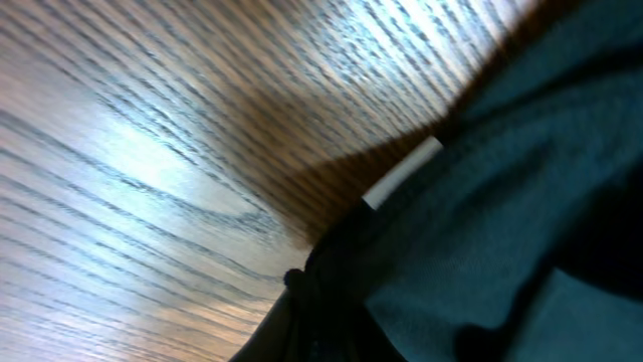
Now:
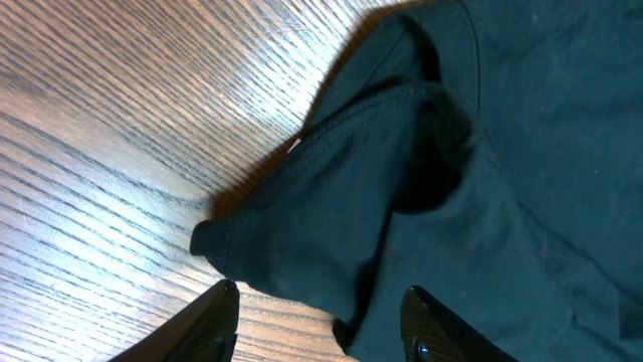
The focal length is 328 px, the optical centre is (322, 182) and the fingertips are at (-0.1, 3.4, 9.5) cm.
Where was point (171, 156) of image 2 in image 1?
[195, 144]
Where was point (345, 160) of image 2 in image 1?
[522, 187]
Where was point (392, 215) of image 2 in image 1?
[551, 272]
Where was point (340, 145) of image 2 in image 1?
[516, 157]
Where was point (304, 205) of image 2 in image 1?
[431, 256]
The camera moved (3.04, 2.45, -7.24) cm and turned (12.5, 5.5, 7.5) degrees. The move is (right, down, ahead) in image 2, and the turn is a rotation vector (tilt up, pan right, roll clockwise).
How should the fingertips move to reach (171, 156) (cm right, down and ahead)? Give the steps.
In image 1: (195, 144)
Lens distortion: small
With the camera's turn undone = (195, 144) rotated by (-12.5, -5.5, -7.5) degrees = (157, 236)
Shift in y = 236 − 156 = 80 px
Pixels from centre = 236 − 182 = 54 px
Depth = (focal length × move down − pixels from centre × move ahead) ÷ shift = (328 × 2.45 − 54 × (-7.24)) ÷ 80 = (803.6 − (-390.96)) ÷ 80 = 1194.56 ÷ 80 = 14.9 cm
Right of the camera = (x − centre x) × depth ÷ focal length = (171 − 322) × 14.9 ÷ 328 = -6.9 cm
Down from the camera = (y − centre y) × depth ÷ focal length = (156 − 182) × 14.9 ÷ 328 = -1.2 cm
From the fingertips = (right, down, depth) − fingertips = (-6.9, -1.2, 14.9) − (-0.1, 3.4, 9.5) = (-6.8, -4.6, 5.4) cm
Between the fingers? no
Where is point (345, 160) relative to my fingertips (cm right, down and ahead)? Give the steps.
In image 1: (522, 187)
Lens distortion: small
With the camera's turn undone = (522, 187) rotated by (-12.5, -5.5, -7.5) degrees = (488, 234)
Shift in x = 488 − 345 = 143 px
Pixels from centre = 488 − 322 = 166 px
Depth = (focal length × move right − pixels from centre × move ahead) ÷ shift = (328 × 3.04 − 166 × (-7.24)) ÷ 143 = (997.12 − (-1201.84)) ÷ 143 = 2198.96 ÷ 143 = 15.4 cm
Right of the camera = (x − centre x) × depth ÷ focal length = (345 − 322) × 15.4 ÷ 328 = 1.1 cm
Down from the camera = (y − centre y) × depth ÷ focal length = (160 − 182) × 15.4 ÷ 328 = -1.0 cm
From the fingertips = (right, down, depth) − fingertips = (1.1, -1.0, 15.4) − (-0.1, 3.4, 9.5) = (1.2, -4.4, 5.9) cm
Between the fingers? no
